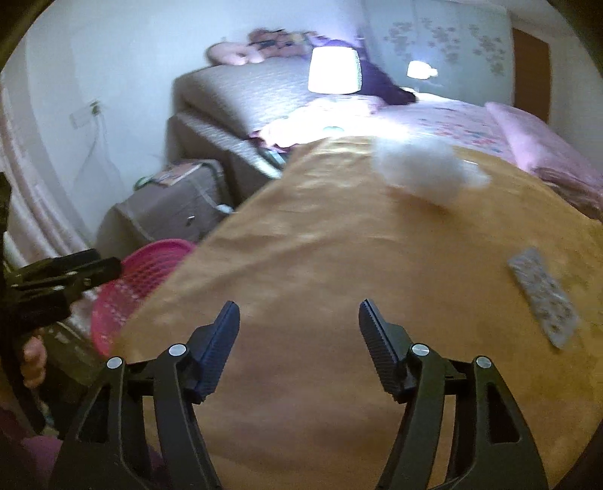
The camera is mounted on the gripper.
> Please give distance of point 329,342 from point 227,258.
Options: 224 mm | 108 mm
108 mm
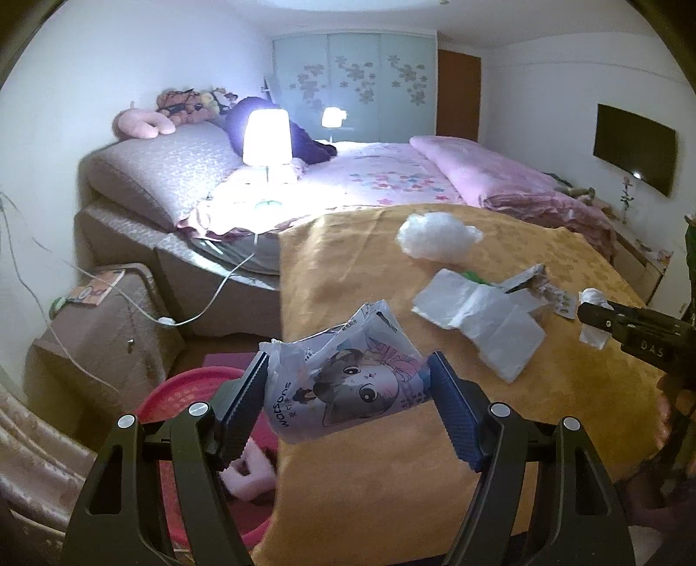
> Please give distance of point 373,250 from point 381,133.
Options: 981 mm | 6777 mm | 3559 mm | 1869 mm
3559 mm
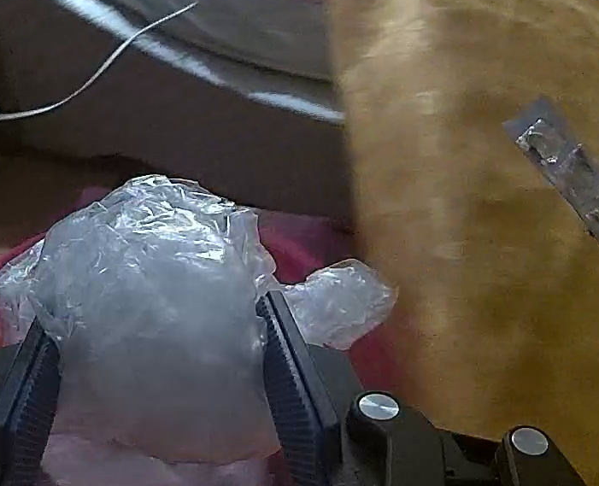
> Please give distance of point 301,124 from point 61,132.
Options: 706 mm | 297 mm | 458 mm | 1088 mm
458 mm
